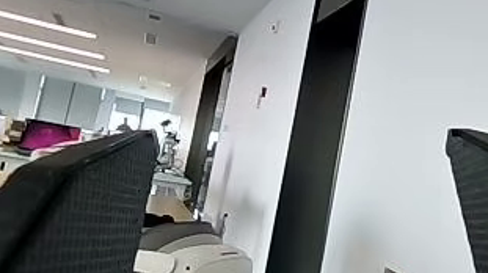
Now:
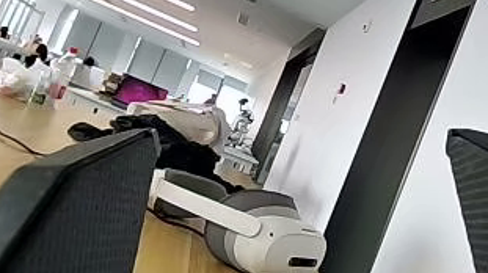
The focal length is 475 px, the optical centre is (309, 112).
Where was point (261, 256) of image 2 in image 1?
out of view
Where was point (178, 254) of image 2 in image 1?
out of view
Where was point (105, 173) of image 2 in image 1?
on the gripper
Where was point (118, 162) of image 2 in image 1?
on the gripper
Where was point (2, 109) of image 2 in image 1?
out of view
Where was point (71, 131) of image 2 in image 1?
out of view
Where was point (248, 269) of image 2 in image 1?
out of view
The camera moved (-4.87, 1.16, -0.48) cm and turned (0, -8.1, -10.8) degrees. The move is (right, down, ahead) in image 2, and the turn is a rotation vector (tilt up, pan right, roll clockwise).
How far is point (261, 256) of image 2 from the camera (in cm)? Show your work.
Match in image 1: out of view, so can't triangulate
Depth ≈ 56.9 cm
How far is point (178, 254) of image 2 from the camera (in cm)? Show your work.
Match in image 1: out of view, so can't triangulate
Depth ≈ 58.6 cm
